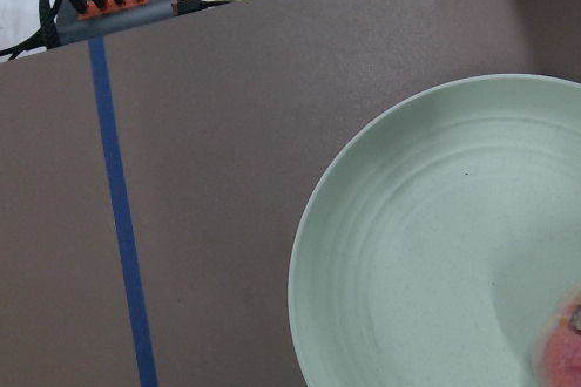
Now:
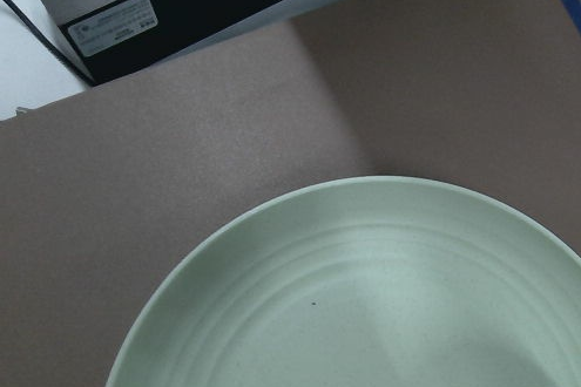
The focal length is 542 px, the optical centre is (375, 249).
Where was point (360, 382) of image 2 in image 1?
[490, 242]
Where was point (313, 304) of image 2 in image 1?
[466, 174]
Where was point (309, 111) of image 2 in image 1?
[494, 18]
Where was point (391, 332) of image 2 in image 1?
[523, 209]
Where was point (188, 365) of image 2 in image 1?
[366, 196]
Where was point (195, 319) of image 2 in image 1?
[377, 164]
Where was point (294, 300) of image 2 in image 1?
[451, 167]
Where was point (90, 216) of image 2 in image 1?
[313, 77]
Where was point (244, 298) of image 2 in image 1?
[415, 157]
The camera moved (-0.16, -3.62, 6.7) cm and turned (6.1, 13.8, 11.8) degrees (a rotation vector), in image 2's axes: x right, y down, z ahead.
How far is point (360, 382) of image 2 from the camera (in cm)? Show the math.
Same point in image 1: (490, 242)
Lens distortion: small
Without the rotation = (490, 242) rotated by (-6.1, -13.8, -11.8) degrees = (361, 290)
Shift in y = 290 - 382 = -92 px
Pixels from centre = 290 - 249 = 41 px
Depth = (focal length * move down - pixels from centre * move ahead) / shift = (542 * (-3.62) - 41 * 6.7) / (-92) = (-1962.04 - 274.7) / (-92) = -2236.74 / (-92) = 24.3 cm
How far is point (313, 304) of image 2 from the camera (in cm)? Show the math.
Same point in image 1: (466, 174)
Lens distortion: small
Without the rotation = (466, 174) rotated by (-6.1, -13.8, -11.8) degrees = (324, 229)
Shift in y = 229 - 304 = -75 px
Pixels from centre = 229 - 249 = -20 px
Depth = (focal length * move down - pixels from centre * move ahead) / shift = (542 * (-3.62) - (-20) * 6.7) / (-75) = (-1962.04 - (-134)) / (-75) = -1828.04 / (-75) = 24.4 cm
